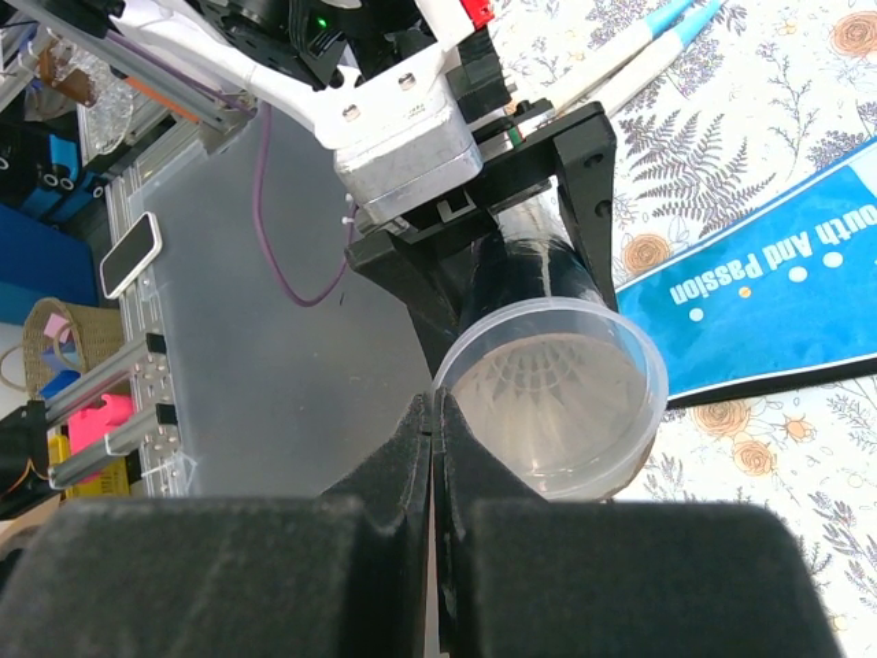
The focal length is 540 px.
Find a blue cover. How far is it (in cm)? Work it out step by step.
Position in the image: (765, 307)
Edge pixels: (744, 219), (836, 377)
Size in pixels = √((836 − 744)² + (377 − 219)²) = 183 px
True size ≈ 13.9 cm
Distance from the camera = focal length × true size / size in pixels = 540 × 13.9 / 183 = 41.0 cm
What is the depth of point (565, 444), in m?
0.173
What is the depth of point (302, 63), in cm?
27.5
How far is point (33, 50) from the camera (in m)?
0.999
